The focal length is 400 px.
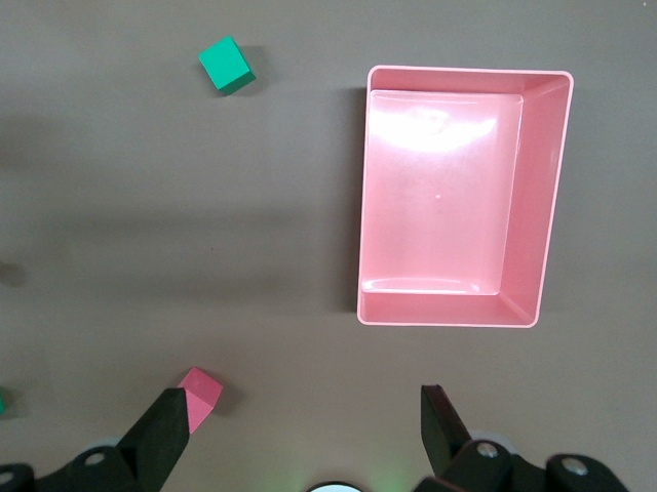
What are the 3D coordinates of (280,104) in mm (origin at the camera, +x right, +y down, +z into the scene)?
(-71, -202, 557)

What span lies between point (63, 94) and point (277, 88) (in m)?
0.302

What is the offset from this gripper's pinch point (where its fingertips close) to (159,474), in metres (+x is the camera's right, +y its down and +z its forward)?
(-0.044, 0.013, -0.038)

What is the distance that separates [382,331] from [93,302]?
46.1cm

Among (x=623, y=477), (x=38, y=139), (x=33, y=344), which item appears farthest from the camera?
(x=623, y=477)

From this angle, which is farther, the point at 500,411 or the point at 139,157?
the point at 500,411

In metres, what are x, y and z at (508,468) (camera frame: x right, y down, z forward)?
(0.044, 0.055, 0.097)

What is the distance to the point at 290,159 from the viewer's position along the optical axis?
0.574 m

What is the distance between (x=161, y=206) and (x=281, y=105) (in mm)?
233

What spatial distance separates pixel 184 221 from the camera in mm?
595

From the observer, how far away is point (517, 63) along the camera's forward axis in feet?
1.783

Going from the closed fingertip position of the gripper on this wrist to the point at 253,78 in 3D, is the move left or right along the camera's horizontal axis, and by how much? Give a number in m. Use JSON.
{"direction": "left", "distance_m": 0.096}

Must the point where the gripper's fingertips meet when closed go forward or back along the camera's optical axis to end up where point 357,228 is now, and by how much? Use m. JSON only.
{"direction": "forward", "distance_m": 0.433}

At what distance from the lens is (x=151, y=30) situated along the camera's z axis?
534mm

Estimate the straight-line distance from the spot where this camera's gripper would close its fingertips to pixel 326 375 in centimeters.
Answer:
51.4

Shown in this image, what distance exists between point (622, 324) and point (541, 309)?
0.137 m

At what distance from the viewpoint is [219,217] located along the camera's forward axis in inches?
23.38

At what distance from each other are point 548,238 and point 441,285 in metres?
0.171

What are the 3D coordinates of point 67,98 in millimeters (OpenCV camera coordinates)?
(-372, -210, 554)

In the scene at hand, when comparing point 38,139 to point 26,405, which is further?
point 26,405

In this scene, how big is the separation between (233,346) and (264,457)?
0.218 metres

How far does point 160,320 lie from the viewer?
63.2cm

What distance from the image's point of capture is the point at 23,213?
59.2cm

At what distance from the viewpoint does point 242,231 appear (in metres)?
0.599

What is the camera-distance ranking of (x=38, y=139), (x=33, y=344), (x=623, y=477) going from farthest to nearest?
1. (x=623, y=477)
2. (x=33, y=344)
3. (x=38, y=139)

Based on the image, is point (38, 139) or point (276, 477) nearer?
point (38, 139)

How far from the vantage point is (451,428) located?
4.55 inches
